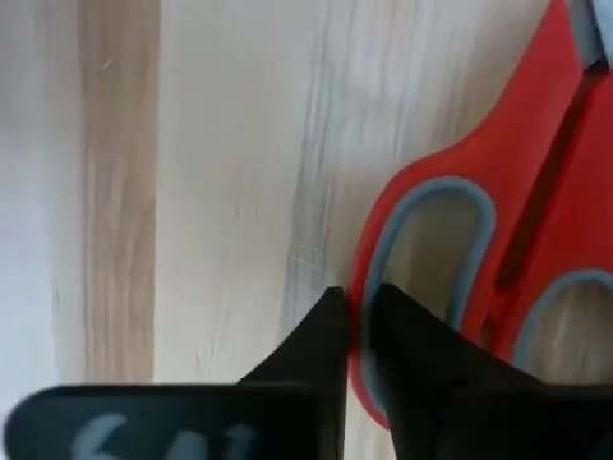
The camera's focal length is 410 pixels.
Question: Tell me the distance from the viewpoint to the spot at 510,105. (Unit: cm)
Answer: 7.6 cm

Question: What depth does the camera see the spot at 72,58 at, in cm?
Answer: 10.7 cm

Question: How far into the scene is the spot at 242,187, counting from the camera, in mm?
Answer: 102 mm

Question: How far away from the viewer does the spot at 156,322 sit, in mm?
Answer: 124 mm

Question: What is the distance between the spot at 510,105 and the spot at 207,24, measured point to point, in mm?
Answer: 67 mm

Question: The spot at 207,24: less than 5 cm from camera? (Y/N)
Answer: N

